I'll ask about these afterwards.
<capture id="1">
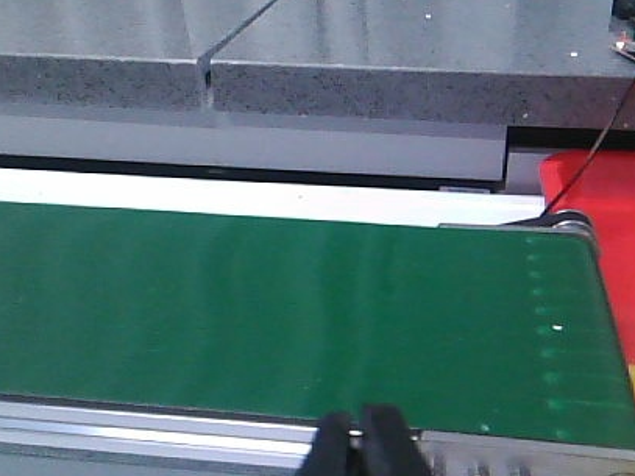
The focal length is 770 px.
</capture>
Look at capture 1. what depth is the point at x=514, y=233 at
37.4 centimetres.
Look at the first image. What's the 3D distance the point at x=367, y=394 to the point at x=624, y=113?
34.1 centimetres.
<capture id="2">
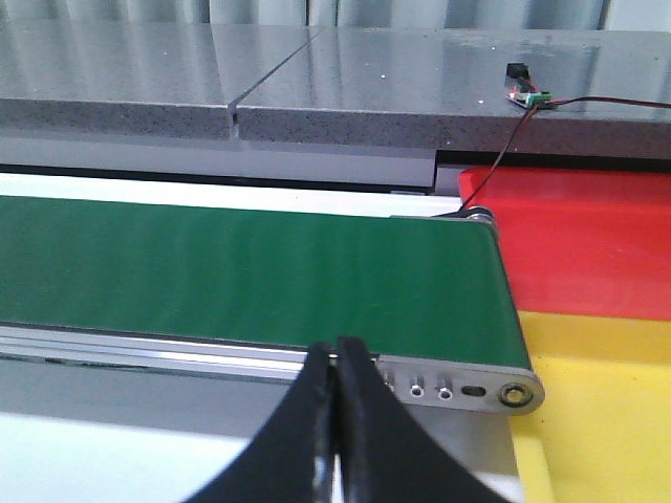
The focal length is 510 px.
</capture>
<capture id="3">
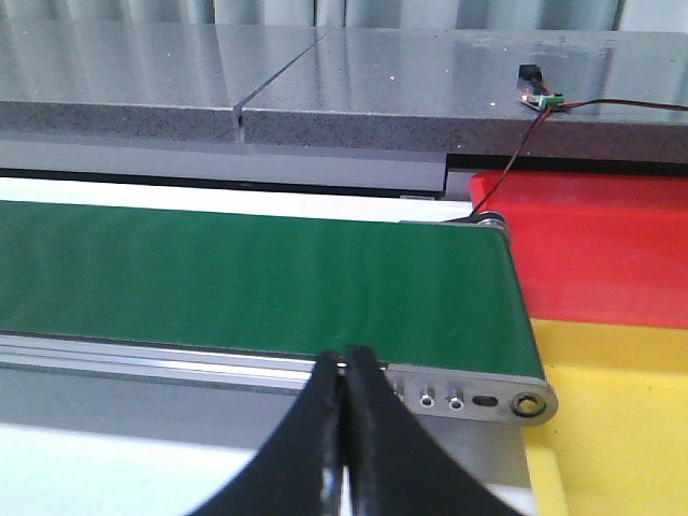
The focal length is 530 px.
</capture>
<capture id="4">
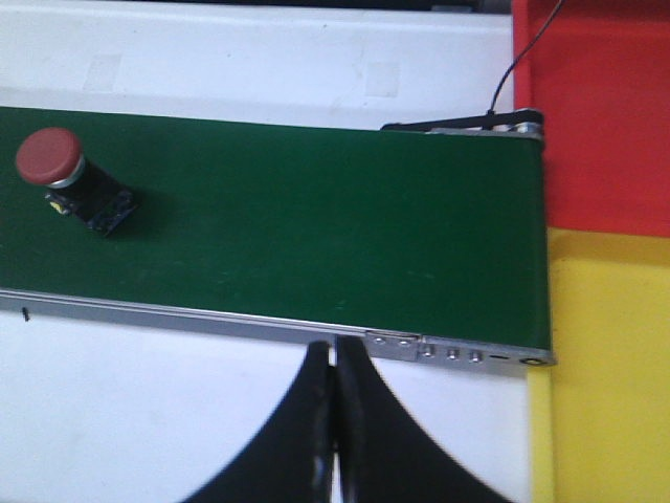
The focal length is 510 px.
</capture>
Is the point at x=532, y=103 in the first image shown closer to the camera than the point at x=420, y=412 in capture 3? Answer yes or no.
No.
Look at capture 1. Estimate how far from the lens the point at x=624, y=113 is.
51.9 centimetres.
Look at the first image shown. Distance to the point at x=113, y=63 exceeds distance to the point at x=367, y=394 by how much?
30.1 centimetres.
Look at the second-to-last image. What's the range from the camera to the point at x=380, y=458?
7.3 centimetres.
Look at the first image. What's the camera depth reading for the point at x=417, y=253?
36.1 centimetres.
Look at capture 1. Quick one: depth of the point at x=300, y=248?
37.0 centimetres.
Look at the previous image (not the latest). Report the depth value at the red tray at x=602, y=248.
48.1 centimetres.
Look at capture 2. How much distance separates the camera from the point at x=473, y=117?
51.9 centimetres.
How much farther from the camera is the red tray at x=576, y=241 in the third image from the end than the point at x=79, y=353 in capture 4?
8.1 centimetres.
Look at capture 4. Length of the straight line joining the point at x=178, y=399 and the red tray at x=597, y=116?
41.0 centimetres.
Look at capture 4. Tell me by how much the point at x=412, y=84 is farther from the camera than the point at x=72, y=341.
6.9 centimetres.
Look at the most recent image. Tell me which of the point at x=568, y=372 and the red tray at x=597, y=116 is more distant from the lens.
The red tray at x=597, y=116.
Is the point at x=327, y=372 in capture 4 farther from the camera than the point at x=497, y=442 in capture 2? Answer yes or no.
No.
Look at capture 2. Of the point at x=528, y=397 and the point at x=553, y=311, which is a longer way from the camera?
The point at x=553, y=311.
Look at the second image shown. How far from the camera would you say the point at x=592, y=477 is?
27.5 centimetres.
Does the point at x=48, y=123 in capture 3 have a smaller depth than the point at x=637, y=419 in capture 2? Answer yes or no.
No.
